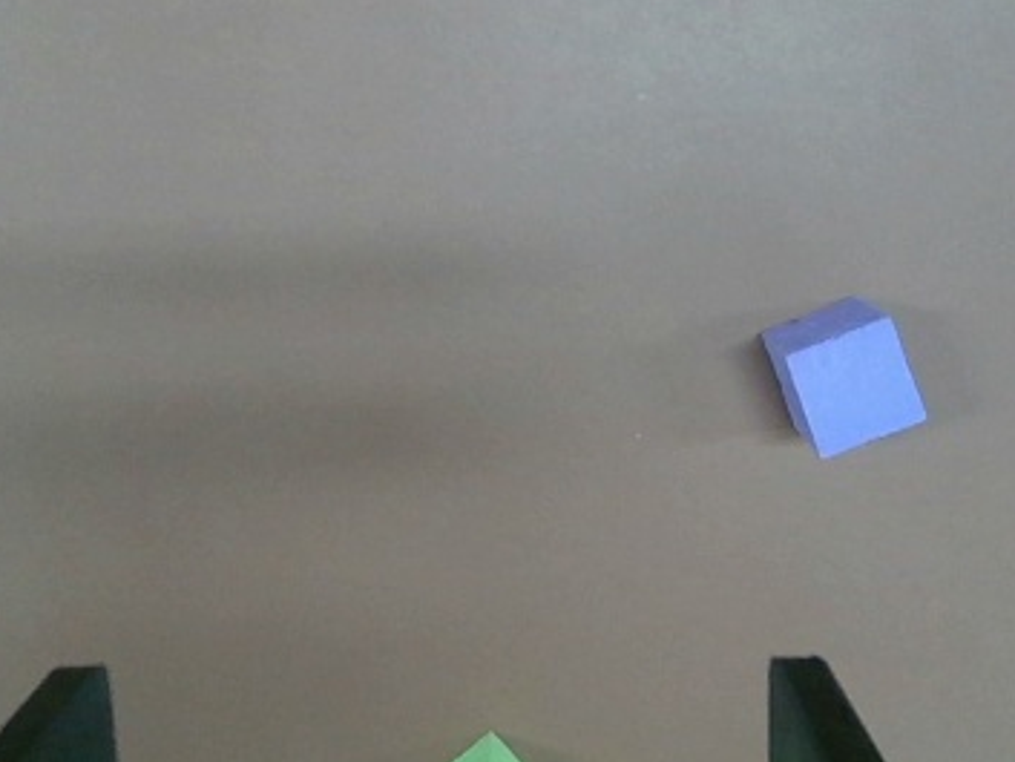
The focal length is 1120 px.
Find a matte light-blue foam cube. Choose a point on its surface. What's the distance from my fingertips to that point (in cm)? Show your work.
Where the fingertips would meet: pixel (445, 674), depth ≈ 16.4 cm
Matte light-blue foam cube: pixel (841, 363), depth ≈ 56.8 cm
Forward = object depth - fingertip depth = 56.8 - 16.4 = 40.4 cm
Right of the fingertips ≈ 17.5 cm
Down from the fingertips ≈ -1.1 cm
Total distance = sqrt(forward^2 + right^2 + down^2) = sqrt(40.4^2 + 17.5^2 + (-1.1)^2) = 44.0 cm
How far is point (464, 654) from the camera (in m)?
0.656
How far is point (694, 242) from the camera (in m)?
0.619
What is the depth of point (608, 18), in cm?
60.2
